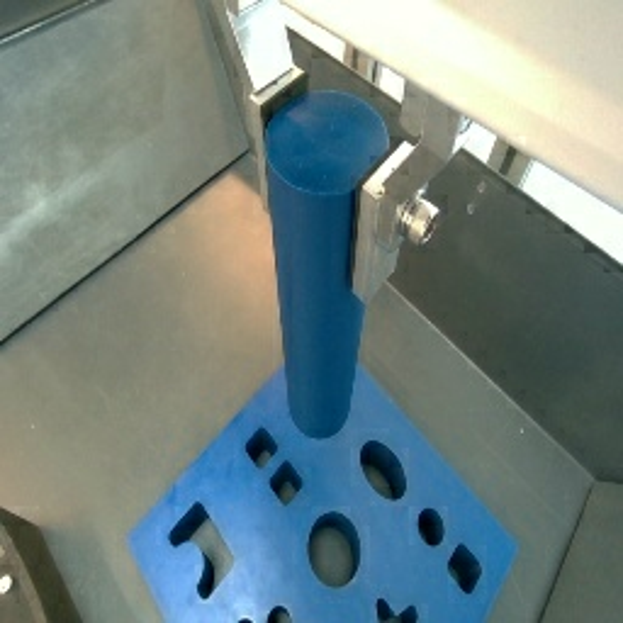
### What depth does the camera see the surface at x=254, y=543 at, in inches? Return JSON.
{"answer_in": 12.0}

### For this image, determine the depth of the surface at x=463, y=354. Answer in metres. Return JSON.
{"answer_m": 0.446}

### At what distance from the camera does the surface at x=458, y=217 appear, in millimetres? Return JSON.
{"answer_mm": 375}

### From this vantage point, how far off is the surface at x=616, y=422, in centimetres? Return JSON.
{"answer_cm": 34.7}

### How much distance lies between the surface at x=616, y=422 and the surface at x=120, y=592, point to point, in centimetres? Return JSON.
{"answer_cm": 46.4}

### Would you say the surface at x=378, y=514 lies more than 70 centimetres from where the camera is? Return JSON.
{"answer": false}

